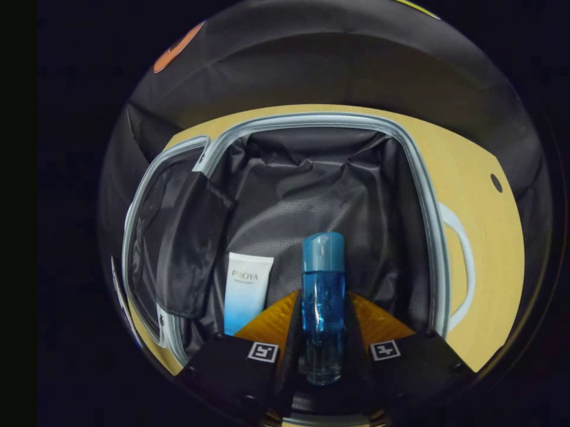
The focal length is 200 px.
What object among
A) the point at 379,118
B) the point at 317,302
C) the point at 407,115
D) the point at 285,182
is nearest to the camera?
the point at 317,302

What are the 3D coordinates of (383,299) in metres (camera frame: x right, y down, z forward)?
(0.099, 0.106, 0.156)

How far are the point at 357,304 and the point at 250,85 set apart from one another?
21.77 inches

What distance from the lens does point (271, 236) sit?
0.757 ft

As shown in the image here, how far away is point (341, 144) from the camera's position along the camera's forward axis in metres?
0.229

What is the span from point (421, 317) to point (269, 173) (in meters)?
0.278

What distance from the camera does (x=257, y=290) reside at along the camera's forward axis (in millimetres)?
201

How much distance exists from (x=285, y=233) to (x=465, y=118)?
0.526 m

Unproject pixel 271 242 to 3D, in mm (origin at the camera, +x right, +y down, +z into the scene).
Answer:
(-18, 40, 228)

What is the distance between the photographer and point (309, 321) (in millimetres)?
108

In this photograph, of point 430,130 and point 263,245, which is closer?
point 263,245

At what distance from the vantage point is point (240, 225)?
0.242 metres

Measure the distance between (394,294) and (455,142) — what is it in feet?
1.284

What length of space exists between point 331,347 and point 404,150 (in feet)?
0.781

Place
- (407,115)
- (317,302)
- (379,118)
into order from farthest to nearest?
(407,115) > (379,118) > (317,302)

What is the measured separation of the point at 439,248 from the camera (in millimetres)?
106

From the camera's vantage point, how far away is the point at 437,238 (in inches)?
4.36

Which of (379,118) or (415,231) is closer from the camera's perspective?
(415,231)

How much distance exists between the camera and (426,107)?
0.269 m

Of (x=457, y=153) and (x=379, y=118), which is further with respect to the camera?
(x=457, y=153)

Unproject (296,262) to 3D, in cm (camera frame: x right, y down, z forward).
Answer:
(1.2, 6.5, 21.0)

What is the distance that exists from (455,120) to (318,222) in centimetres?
46.8

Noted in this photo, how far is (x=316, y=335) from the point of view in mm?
103
